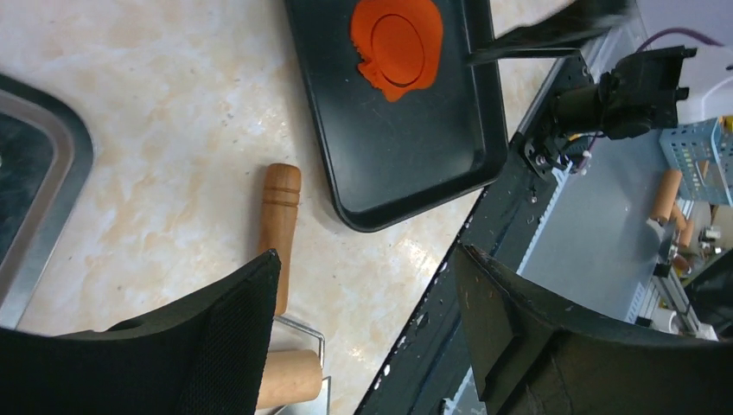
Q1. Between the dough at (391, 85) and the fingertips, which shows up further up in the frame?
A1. In the frame, the dough at (391, 85) appears further up.

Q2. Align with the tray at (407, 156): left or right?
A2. The answer is right.

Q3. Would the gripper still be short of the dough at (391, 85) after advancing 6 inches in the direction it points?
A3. yes

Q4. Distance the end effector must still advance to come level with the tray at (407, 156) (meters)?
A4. Around 0.207 meters forward.

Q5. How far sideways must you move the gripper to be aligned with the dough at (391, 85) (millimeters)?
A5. Estimate: 18 millimeters right.

